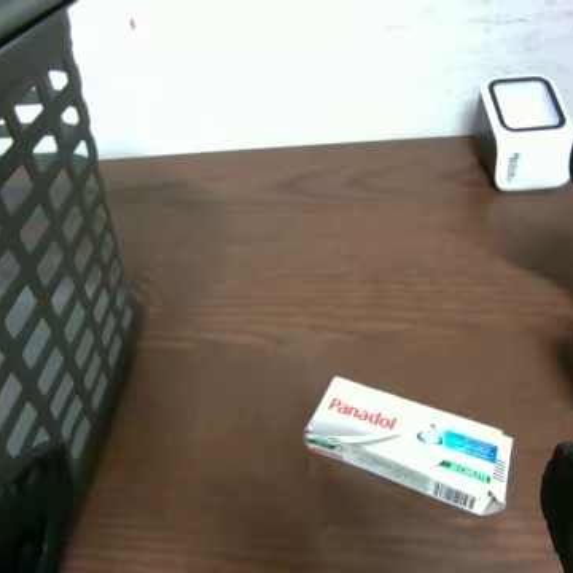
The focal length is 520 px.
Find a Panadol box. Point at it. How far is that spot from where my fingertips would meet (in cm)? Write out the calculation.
Where the fingertips would meet: pixel (301, 470), depth ≈ 9.5 cm
Panadol box: pixel (441, 454), depth ≈ 32.7 cm
Forward = object depth − fingertip depth = 32.7 − 9.5 = 23.2 cm
Right of the fingertips ≈ 8.7 cm
Down from the fingertips ≈ 7.2 cm
Total distance = √(forward² + right² + down²) = √(23.2² + 8.7² + 7.2²) = 25.8 cm
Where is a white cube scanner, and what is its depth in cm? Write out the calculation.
Position in the image: (522, 129)
Opposite edges: (524, 75), (524, 190)
Size in the image = 190 − 75 = 115 px
Real size ≈ 13.1 cm
Distance = focal length × real size ÷ size in the image = 520 × 13.1 ÷ 115 = 59.2 cm
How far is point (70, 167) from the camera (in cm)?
29.3
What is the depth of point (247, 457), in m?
0.36
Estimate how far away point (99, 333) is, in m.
0.34
